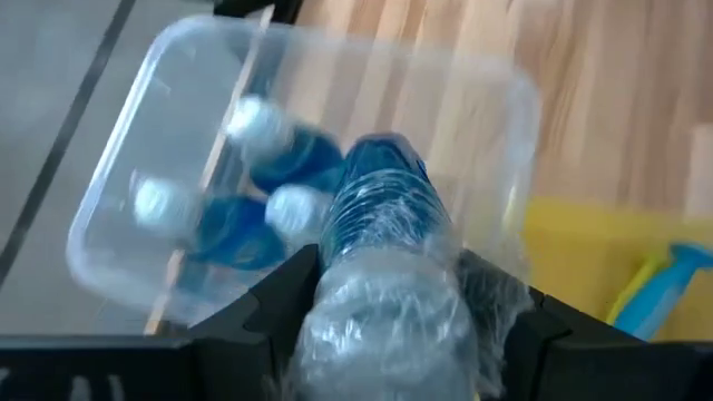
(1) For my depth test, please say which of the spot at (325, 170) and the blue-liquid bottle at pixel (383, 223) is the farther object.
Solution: The spot at (325, 170) lies farther out.
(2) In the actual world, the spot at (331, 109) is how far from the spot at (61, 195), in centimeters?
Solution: Best guess: 156.3 centimeters.
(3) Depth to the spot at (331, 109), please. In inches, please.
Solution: It's 15.4 inches away.
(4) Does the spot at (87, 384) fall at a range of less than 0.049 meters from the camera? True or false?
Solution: True
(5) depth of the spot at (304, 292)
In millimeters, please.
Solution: 78 millimeters.
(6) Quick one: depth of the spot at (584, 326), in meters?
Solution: Its depth is about 0.062 meters.
